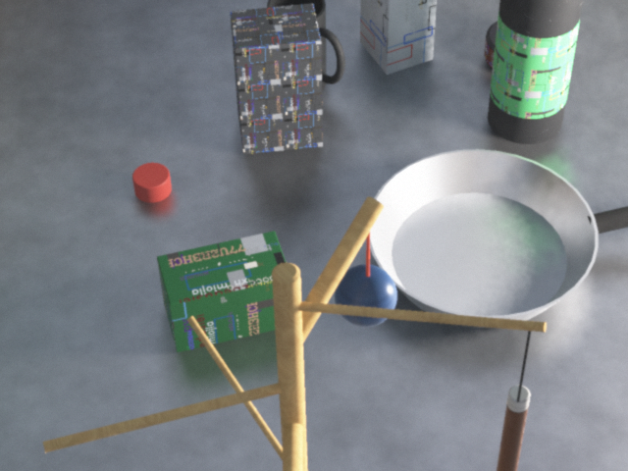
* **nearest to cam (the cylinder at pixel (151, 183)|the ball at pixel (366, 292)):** ball
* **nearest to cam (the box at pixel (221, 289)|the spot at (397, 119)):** box at pixel (221, 289)
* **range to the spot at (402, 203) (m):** 1.44
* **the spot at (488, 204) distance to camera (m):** 1.45
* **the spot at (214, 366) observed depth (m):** 1.31
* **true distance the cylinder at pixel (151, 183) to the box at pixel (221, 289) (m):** 0.23
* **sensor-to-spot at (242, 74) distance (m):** 1.43
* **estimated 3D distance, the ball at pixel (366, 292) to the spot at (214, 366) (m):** 0.47
